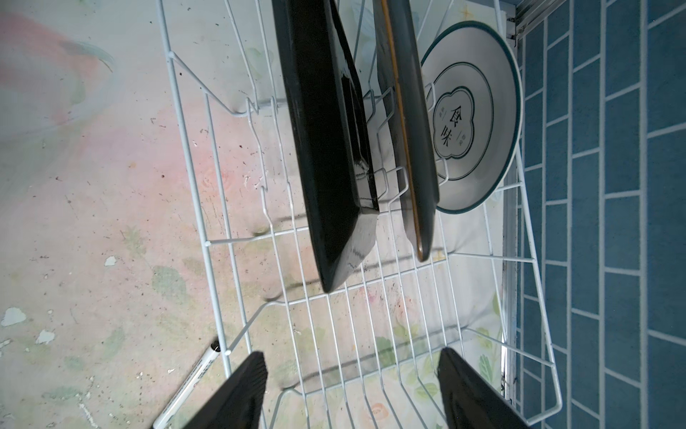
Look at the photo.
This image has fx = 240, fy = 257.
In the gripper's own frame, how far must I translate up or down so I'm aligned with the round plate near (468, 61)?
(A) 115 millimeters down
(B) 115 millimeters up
(B)
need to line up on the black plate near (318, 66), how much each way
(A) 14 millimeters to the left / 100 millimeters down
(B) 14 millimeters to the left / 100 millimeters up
(B)
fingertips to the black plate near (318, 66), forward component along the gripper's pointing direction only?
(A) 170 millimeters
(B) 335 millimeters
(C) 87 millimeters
(C)
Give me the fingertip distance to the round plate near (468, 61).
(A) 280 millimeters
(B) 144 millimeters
(A)
